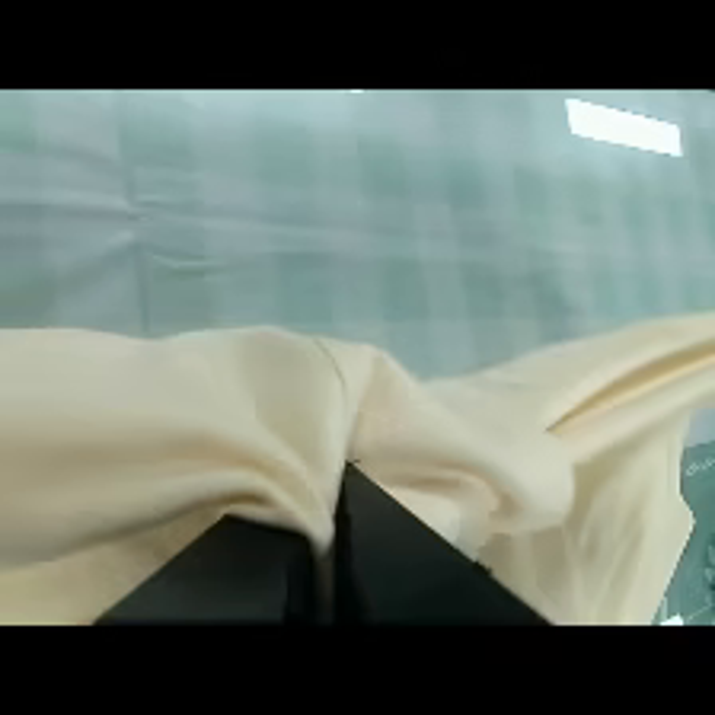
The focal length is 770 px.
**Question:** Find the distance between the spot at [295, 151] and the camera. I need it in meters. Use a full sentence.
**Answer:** The z-distance from the camera to the spot at [295, 151] is 0.43 m.

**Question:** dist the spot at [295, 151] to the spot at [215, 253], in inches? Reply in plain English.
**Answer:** Straight-line distance, the spot at [295, 151] to the spot at [215, 253]: 3 in.

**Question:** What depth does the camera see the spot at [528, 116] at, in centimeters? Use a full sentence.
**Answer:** The distance from the camera to the spot at [528, 116] is 57 cm.

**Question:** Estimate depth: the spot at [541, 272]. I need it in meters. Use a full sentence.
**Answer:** The distance from the camera to the spot at [541, 272] is 0.55 m.

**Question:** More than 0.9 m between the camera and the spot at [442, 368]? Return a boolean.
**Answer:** false

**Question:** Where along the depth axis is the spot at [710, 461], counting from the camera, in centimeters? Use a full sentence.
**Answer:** The depth of the spot at [710, 461] is 66 cm.

